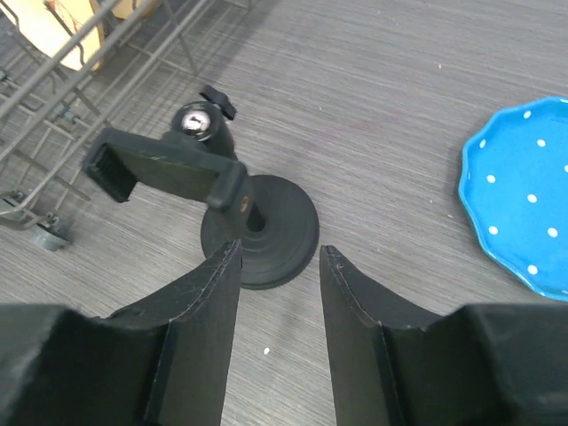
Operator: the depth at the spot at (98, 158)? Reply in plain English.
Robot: 152 millimeters or so.
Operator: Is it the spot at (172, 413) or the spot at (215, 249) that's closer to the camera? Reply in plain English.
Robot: The spot at (172, 413).
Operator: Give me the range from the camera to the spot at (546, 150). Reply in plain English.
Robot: Estimated at 323 millimeters.
